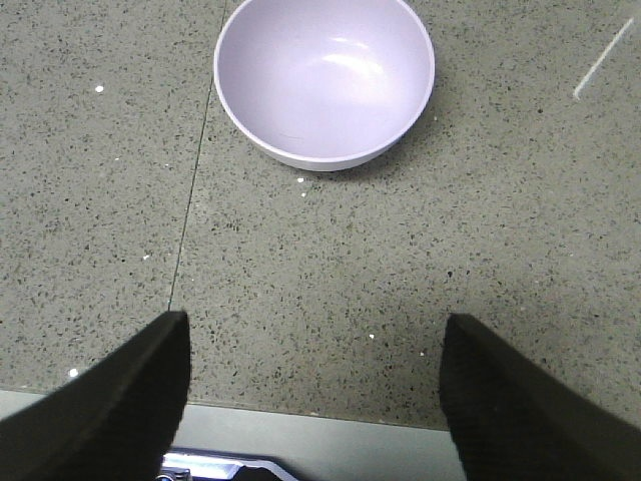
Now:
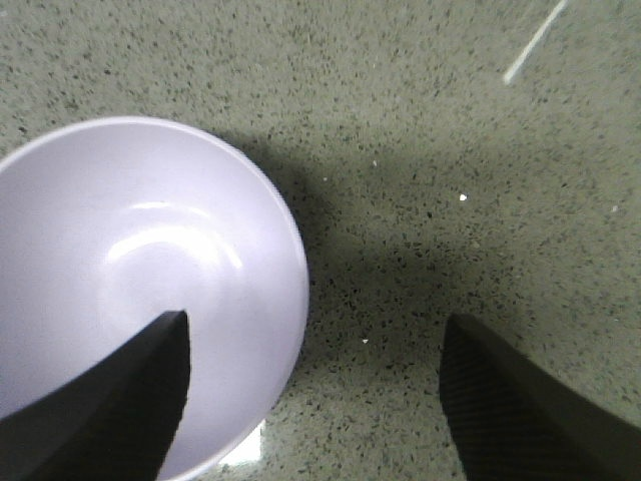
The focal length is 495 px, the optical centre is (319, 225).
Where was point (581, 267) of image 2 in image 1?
[614, 135]
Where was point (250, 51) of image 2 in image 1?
out of view
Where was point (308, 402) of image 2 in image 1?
[411, 187]
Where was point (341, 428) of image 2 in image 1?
[430, 205]
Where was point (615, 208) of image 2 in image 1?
out of view
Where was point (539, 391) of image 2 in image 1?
on the gripper
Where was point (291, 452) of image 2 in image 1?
[396, 213]
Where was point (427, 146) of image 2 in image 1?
[512, 48]
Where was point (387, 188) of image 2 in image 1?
[481, 69]
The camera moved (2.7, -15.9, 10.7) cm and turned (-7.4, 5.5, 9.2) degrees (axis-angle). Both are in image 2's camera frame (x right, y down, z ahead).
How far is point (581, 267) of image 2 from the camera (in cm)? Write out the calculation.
Same point in image 1: (614, 135)
Lens distortion: small
With the camera's turn undone = (614, 135) rotated by (7.4, -5.5, -9.2) degrees = (540, 31)
Parallax in y = 31 - 267 = -236 px
Pixels from centre = 31 - 225 = -194 px
Depth = (focal length × move down - pixels from centre × move ahead) / parallax = (495 × (-15.9) - (-194) × 10.7) / (-236) = (-7870.5 - (-2075.8)) / (-236) = -5794.7 / (-236) = 24.6 cm
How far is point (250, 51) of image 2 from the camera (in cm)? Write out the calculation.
Same point in image 1: out of view, so can't triangulate
Depth ≈ 26.3 cm
